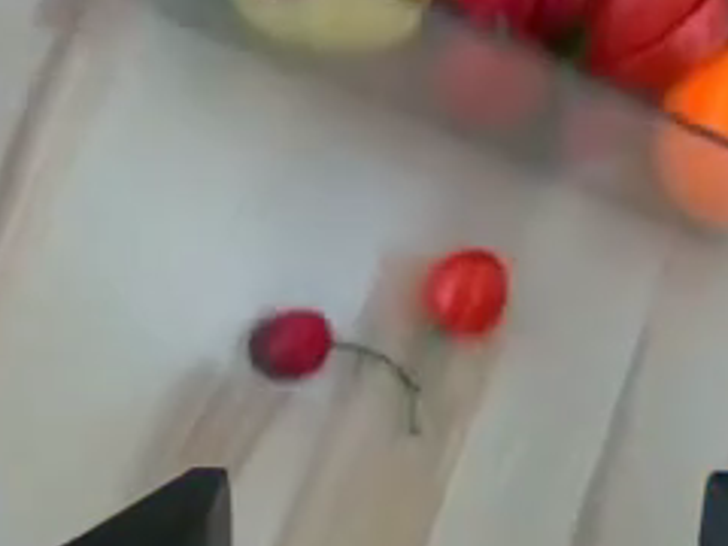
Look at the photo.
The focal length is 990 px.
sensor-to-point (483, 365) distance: 290 mm.
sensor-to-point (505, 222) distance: 295 mm.
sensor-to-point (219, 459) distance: 266 mm.
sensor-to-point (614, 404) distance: 303 mm.
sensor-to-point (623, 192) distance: 307 mm.
